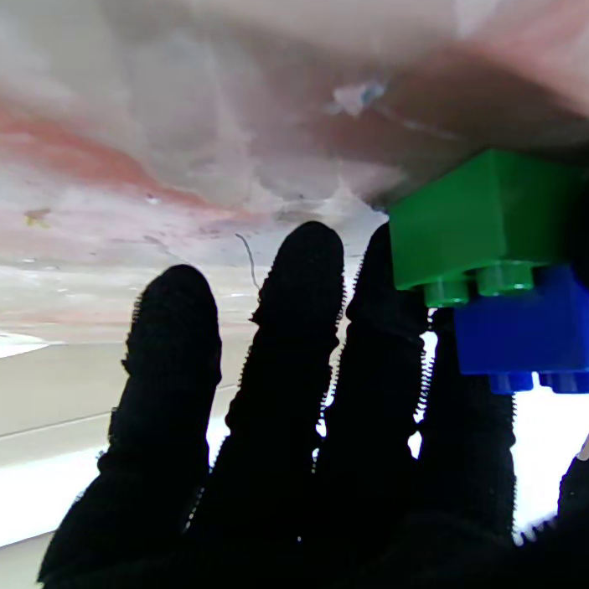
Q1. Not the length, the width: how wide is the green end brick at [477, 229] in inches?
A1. roughly 1.3 inches

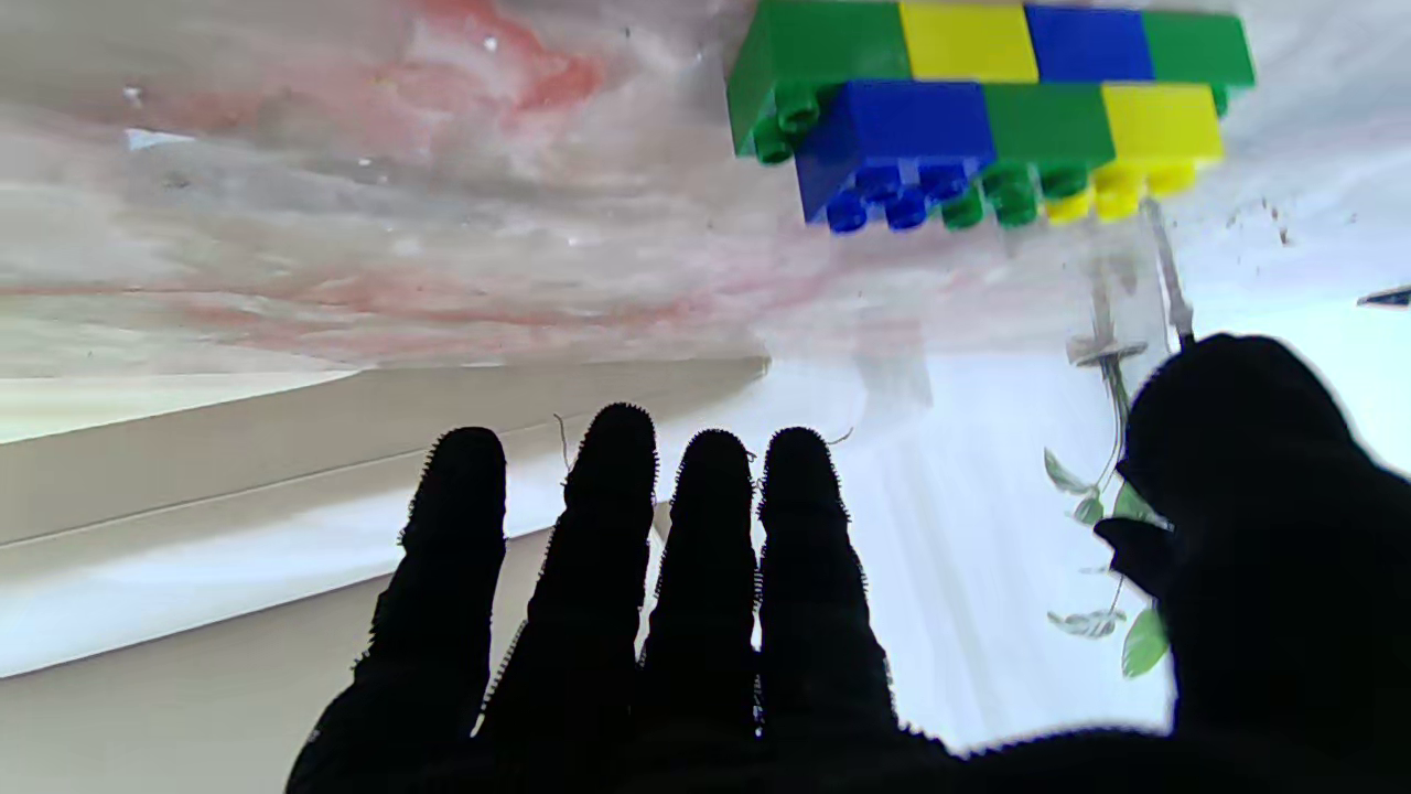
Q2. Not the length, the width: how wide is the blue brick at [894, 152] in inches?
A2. roughly 1.7 inches

